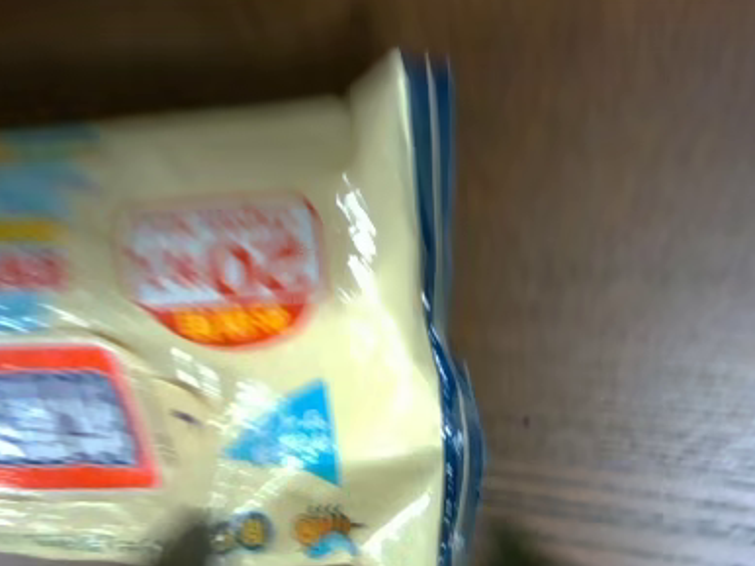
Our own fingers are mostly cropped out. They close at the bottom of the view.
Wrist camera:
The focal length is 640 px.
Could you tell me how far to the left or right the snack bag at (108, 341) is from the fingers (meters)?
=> left 0.048 meters
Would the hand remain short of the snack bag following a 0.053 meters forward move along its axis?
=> no
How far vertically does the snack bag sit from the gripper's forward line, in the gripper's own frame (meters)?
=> up 0.012 meters
